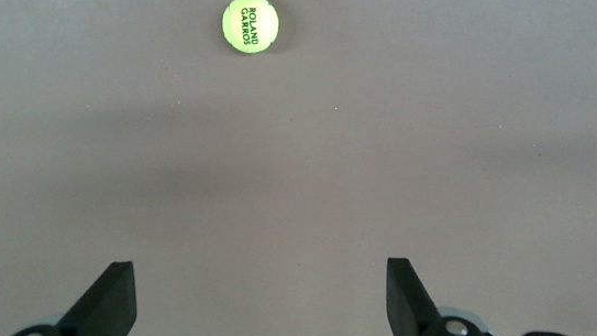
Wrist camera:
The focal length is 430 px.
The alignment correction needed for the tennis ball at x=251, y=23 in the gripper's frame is 36mm to the left and 131mm up.
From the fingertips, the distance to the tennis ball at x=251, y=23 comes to 370mm.
